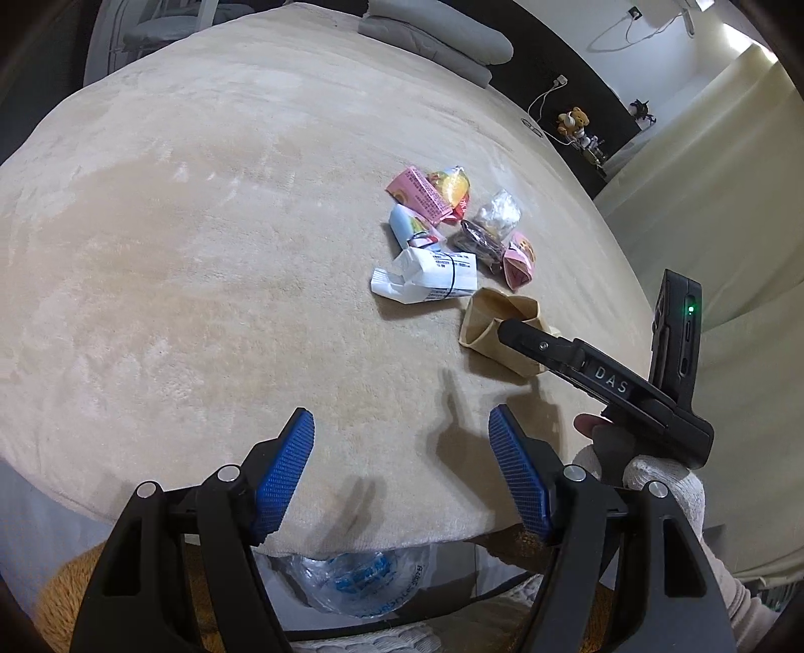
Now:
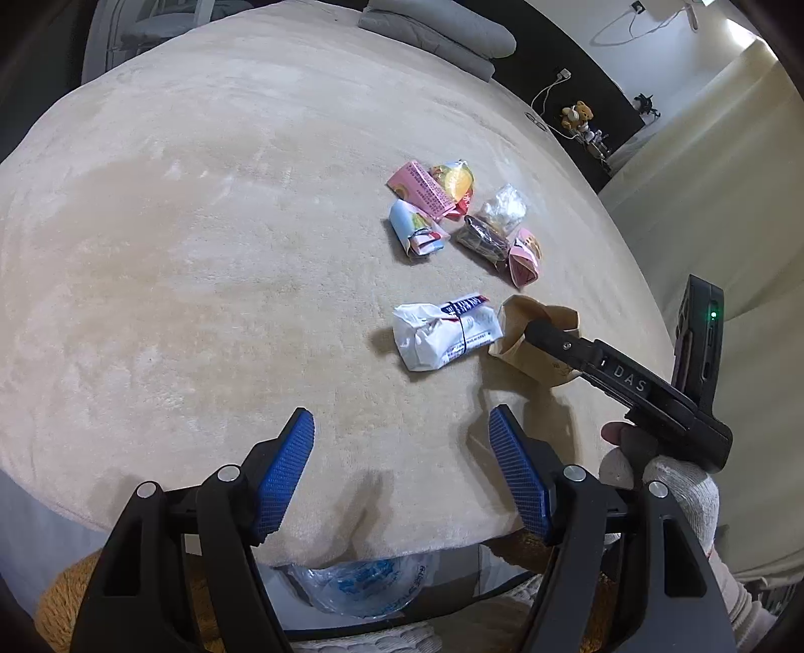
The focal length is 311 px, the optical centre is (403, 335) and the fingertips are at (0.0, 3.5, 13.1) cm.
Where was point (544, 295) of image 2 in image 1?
[536, 295]
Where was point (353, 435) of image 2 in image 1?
[354, 427]
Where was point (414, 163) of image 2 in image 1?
[413, 169]
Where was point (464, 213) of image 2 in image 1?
[460, 217]
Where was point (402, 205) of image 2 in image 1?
[401, 209]
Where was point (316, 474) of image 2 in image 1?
[319, 464]
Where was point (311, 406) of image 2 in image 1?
[314, 399]
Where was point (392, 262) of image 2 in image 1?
[391, 264]
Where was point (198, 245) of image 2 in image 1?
[206, 244]
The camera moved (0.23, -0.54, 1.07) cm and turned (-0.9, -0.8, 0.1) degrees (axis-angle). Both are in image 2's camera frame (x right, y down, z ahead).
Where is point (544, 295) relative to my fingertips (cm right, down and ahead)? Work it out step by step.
Match in image 1: (536, 295)
Lens distortion: small
With the camera's turn undone = (536, 295) rotated by (0.9, 0.8, -0.1) degrees = (541, 290)
Parallax in y = 290 - 295 = -5 px, too small to triangulate
Depth by eye ≈ 32.4 cm
Right of the camera ≈ 16.0 cm
Down from the camera ≈ -4.5 cm
Offset = (right, down, depth) - fingertips = (16.0, -4.5, 32.4) - (0.0, 3.5, 13.1) = (16.0, -8.0, 19.3) cm
Would the fingertips close on that exact spot? no
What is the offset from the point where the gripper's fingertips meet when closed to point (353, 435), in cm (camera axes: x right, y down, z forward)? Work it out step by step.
Match in image 1: (354, 427)
Lens distortion: too large to triangulate
Depth by eye ≈ 18.0 cm
Right of the camera ≈ -3.0 cm
Down from the camera ≈ 6.1 cm
Offset = (right, down, depth) - fingertips = (-3.0, 6.1, 18.0) - (0.0, 3.5, 13.1) = (-3.0, 2.6, 4.9) cm
Would the fingertips close on that exact spot? no
